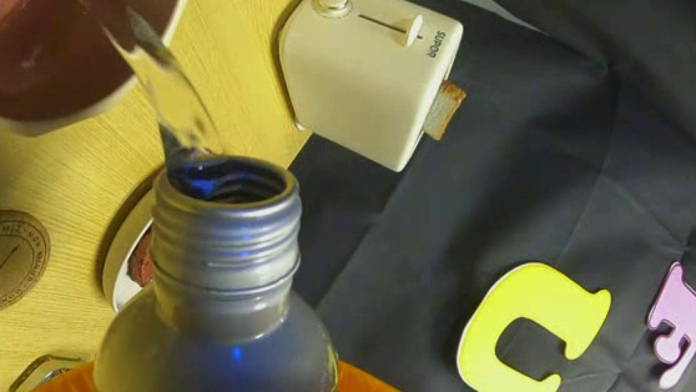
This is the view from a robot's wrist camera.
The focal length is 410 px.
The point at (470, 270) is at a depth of 0.634 metres.
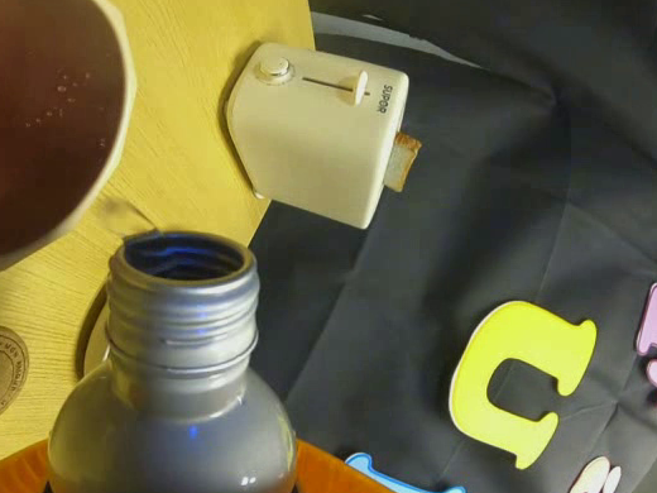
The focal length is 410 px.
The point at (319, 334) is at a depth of 0.615 metres.
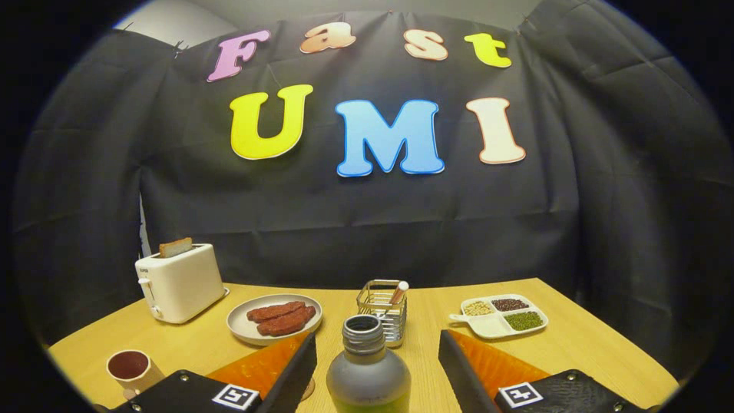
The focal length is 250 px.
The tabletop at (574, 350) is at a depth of 0.222 metres.
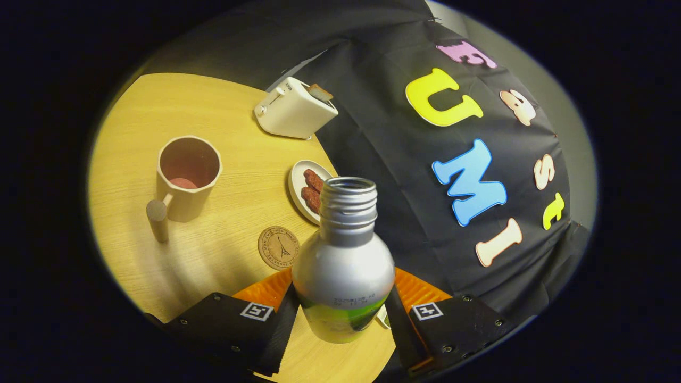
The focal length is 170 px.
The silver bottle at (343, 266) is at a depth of 0.082 metres.
